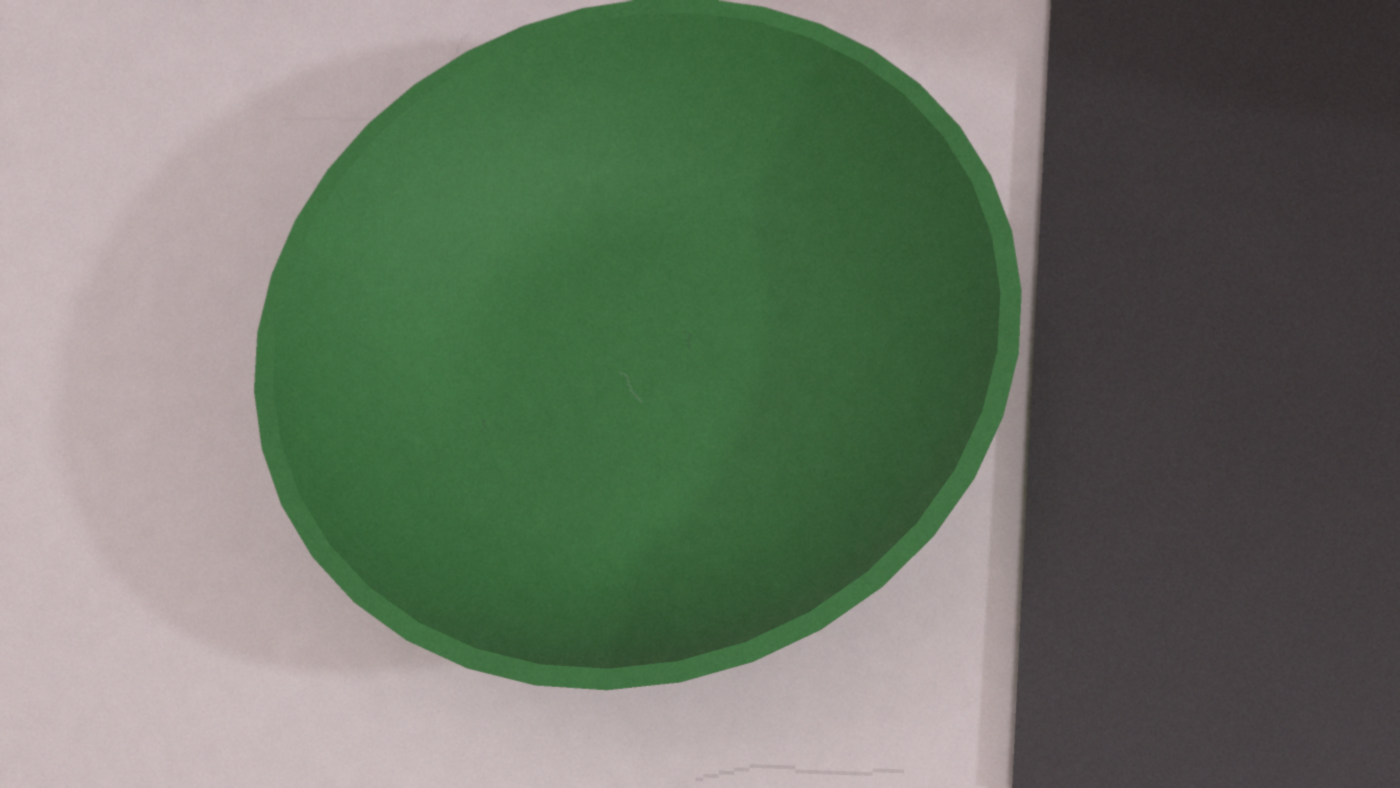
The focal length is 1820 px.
### Of point (876, 353) and point (292, 0), which has the smaller depth?
point (876, 353)

### Of point (202, 506) and point (980, 390), which has the smaller depth?
point (980, 390)

### Of point (550, 660) and point (507, 97), which has the smaller depth?
point (550, 660)

### From this vantage point, how far off is the bowl located at (637, 343)? In meters, please. Digits only.
0.290

### Give the depth of point (629, 521) relative to the camera. In meters, please. Digits only.
0.277

